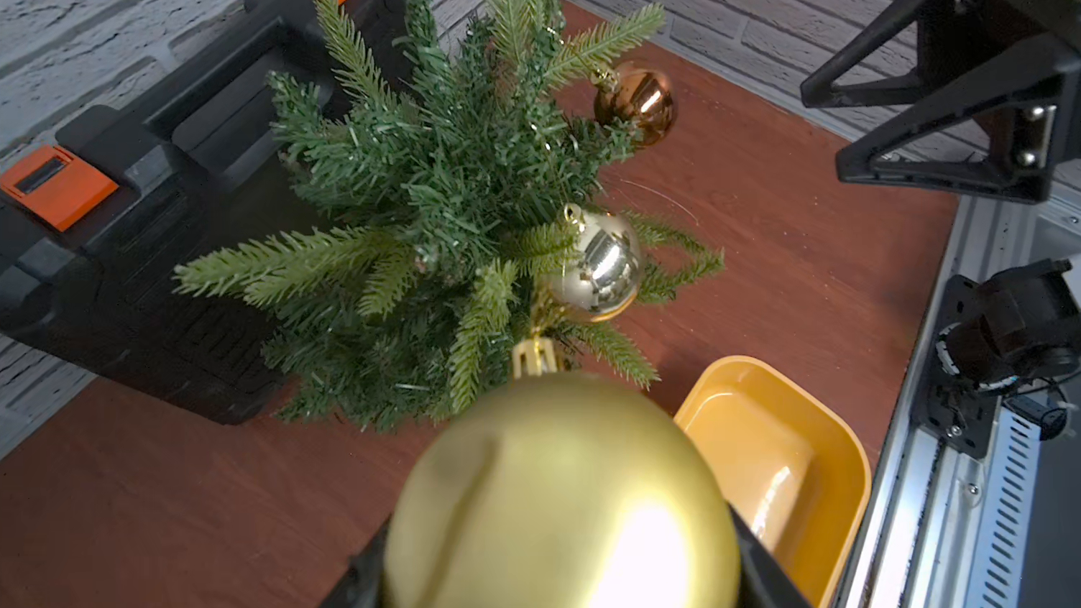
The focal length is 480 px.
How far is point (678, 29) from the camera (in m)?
0.836
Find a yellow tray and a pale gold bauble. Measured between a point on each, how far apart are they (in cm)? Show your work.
Yellow tray: pixel (784, 454), depth ~ 49.0 cm
Pale gold bauble: pixel (597, 284), depth ~ 22.2 cm
Gap across the image ~ 27.6 cm
Depth gap = 49.0 - 22.2 = 26.8 cm
Straight-line distance = sqrt(gap across the image**2 + depth gap**2) = sqrt(27.6**2 + 26.8**2) = 38.5 cm
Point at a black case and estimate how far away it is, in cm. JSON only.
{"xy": [75, 292], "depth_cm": 27.5}
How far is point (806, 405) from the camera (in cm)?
46.3
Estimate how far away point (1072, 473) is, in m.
0.495
